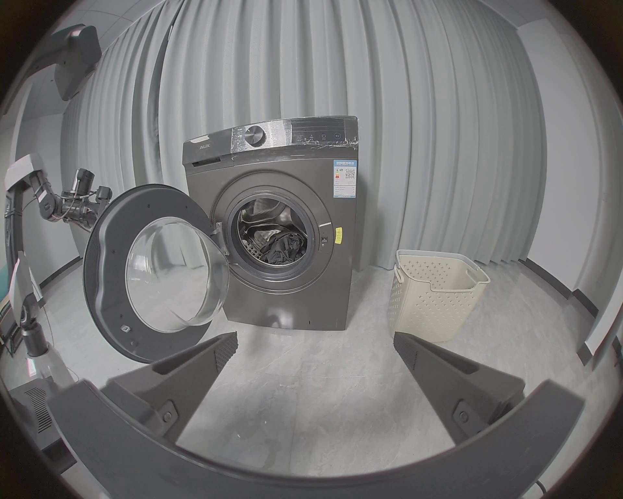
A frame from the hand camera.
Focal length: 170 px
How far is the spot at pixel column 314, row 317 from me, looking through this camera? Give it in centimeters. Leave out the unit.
70.8
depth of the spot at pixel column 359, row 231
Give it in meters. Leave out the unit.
1.109
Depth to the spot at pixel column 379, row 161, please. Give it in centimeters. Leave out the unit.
95.5
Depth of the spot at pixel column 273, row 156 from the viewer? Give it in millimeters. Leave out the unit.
454
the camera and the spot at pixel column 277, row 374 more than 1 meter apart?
No.
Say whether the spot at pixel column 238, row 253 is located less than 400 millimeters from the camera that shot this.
No.
